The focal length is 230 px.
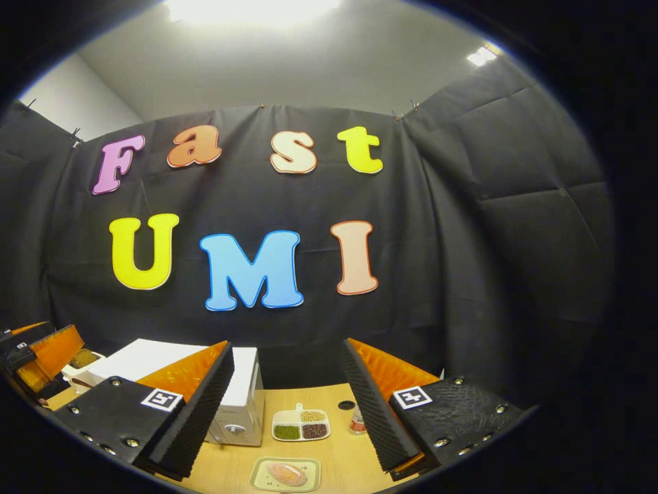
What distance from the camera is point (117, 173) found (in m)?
0.543

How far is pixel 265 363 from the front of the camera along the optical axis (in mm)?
691

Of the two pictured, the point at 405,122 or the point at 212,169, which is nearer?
the point at 212,169

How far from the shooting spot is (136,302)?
1.784 feet

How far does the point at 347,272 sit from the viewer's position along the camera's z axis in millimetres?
814

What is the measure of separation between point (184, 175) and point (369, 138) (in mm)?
824

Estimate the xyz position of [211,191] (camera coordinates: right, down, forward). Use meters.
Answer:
(-0.424, -0.240, 0.699)

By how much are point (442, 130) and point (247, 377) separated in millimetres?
1152

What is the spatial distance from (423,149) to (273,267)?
847mm

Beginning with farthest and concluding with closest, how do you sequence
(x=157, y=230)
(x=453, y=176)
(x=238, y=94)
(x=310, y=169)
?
(x=238, y=94) > (x=310, y=169) > (x=453, y=176) > (x=157, y=230)

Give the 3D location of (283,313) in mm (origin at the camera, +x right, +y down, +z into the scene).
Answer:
(-156, 271, 734)

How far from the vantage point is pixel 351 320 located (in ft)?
2.632

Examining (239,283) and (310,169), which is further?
(310,169)

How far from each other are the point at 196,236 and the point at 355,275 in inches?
23.92

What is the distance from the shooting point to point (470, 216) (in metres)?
0.647

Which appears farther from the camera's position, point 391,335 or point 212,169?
point 391,335

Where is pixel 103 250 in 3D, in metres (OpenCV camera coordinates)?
(-0.852, 0.006, 0.504)

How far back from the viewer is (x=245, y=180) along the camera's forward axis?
2.434 feet

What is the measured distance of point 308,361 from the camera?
0.740 meters

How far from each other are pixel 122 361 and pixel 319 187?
3.047ft

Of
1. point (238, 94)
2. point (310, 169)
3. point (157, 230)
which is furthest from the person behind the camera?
point (238, 94)

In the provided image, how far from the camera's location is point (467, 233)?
0.659 meters

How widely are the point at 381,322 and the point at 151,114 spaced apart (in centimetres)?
266.1
